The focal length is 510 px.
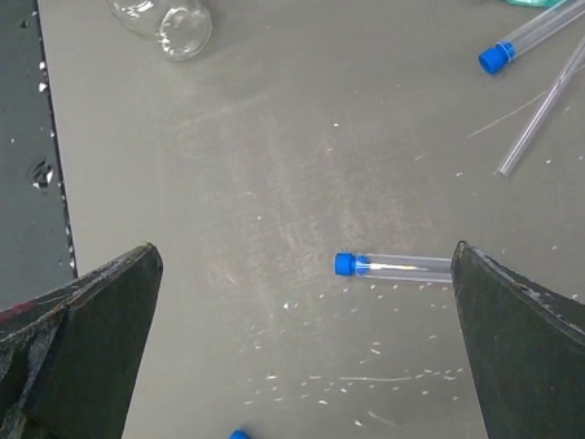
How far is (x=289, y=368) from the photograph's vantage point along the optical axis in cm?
29.5

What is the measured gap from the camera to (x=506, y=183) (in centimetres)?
27.3

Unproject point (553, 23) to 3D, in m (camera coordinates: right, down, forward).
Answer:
(0.149, -0.111, 0.275)

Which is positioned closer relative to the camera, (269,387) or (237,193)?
(269,387)

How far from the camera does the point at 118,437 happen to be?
0.407 feet

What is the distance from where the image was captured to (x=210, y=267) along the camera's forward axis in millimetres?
316

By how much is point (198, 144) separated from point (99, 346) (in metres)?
0.231

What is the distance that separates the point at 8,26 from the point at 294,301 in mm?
302

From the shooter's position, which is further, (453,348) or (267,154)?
(267,154)

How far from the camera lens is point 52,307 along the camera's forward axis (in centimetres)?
10.0

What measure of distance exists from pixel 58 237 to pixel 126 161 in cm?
6.8

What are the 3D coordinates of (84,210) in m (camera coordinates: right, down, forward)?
(-0.139, -0.006, 0.346)

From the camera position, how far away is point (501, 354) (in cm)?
11.2

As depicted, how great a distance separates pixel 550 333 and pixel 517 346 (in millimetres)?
16

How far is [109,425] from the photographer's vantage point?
11.8cm

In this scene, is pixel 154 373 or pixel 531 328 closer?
pixel 531 328

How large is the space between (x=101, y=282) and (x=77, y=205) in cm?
25.6

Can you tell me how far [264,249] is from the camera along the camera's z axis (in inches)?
12.11

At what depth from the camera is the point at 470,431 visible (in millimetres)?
264

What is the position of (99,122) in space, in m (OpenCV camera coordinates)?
(-0.133, -0.067, 0.352)

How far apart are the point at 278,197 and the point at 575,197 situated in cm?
16.6

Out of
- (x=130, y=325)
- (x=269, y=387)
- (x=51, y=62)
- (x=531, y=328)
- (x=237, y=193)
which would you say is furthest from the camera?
(x=51, y=62)

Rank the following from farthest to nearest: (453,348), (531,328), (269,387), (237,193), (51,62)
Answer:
1. (51,62)
2. (237,193)
3. (269,387)
4. (453,348)
5. (531,328)
